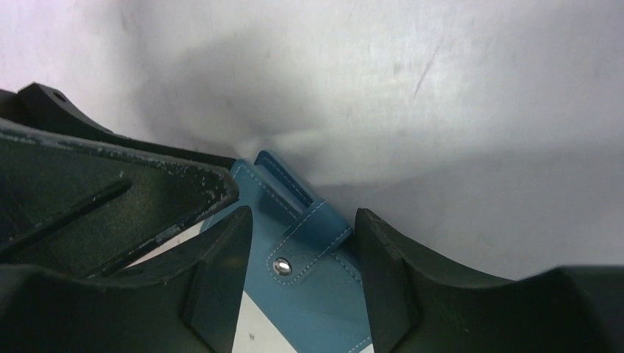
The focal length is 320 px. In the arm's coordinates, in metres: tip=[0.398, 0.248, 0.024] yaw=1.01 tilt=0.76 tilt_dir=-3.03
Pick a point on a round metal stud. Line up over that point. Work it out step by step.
Round metal stud: at (282, 268)
Going straight down, the gripper lands at: (303, 215)
Gap right in the image ~ -0.008 m
Gap up in the image ~ -0.027 m
Image right, in the arm's axes = (cos(yaw), sin(yaw)) = (cos(1.01), sin(1.01)) = (0.532, 0.847)
Image up, in the arm's axes = (-sin(yaw), cos(yaw)) = (-0.847, 0.532)
Move = gap right * image right + gap up * image up = -0.008 * (0.532, 0.847) + (-0.027) * (-0.847, 0.532) = (0.019, -0.021) m
Target = tip + move = (0.398, 0.248) + (0.019, -0.021) = (0.417, 0.227) m
Distance to move = sqrt(0.019**2 + (-0.021)**2) = 0.028 m
Lined up before the move (within 0.02 m)? 0.028 >= 0.02, so no
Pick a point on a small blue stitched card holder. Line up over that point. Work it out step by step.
Small blue stitched card holder: at (304, 279)
Going straight down, the gripper lands at: (303, 215)
Gap right in the image ~ 0.004 m
Gap up in the image ~ -0.032 m
Image right, in the arm's axes = (cos(yaw), sin(yaw)) = (cos(1.01), sin(1.01)) = (0.532, 0.847)
Image up, in the arm's axes = (-sin(yaw), cos(yaw)) = (-0.847, 0.532)
Move = gap right * image right + gap up * image up = 0.004 * (0.532, 0.847) + (-0.032) * (-0.847, 0.532) = (0.029, -0.014) m
Target = tip + move = (0.398, 0.248) + (0.029, -0.014) = (0.427, 0.234) m
Distance to move = sqrt(0.029**2 + (-0.014)**2) = 0.032 m
Lined up before the move (within 0.02 m)? 0.032 >= 0.02, so no
